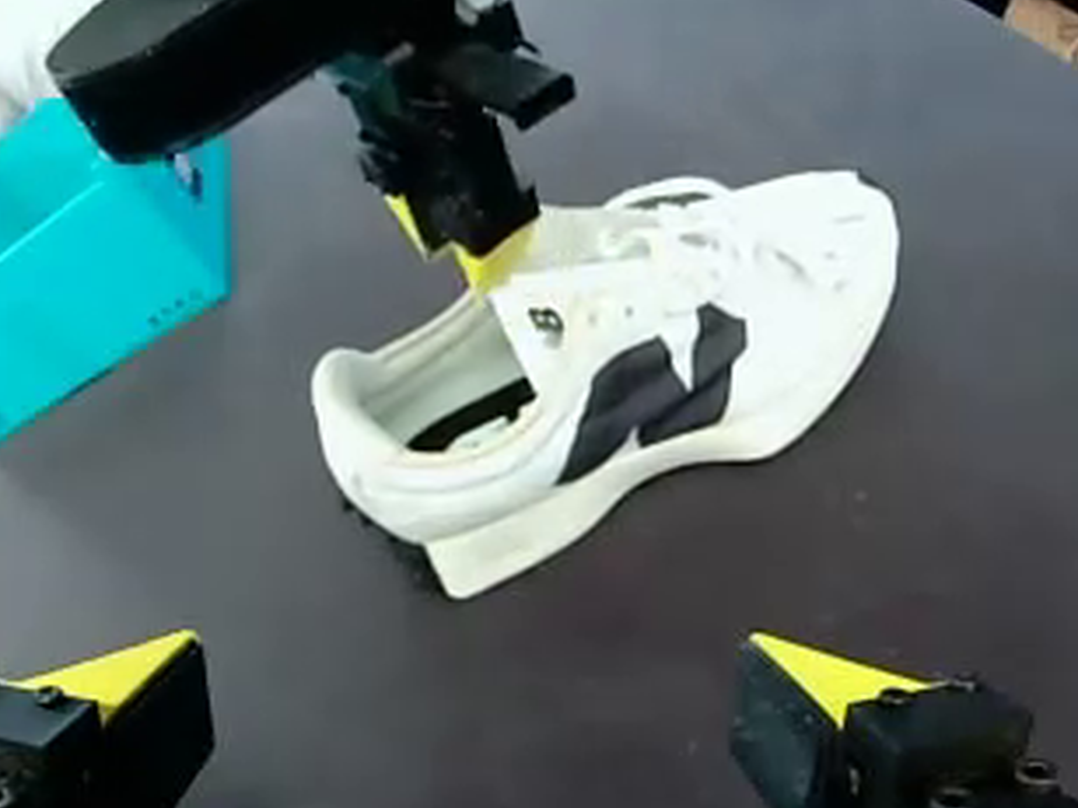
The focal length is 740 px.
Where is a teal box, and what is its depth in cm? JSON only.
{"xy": [68, 260], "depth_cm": 48.1}
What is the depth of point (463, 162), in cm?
21.1
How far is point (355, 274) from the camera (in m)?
0.51
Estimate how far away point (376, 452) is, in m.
0.28
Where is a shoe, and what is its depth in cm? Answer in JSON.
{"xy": [680, 323], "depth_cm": 28.3}
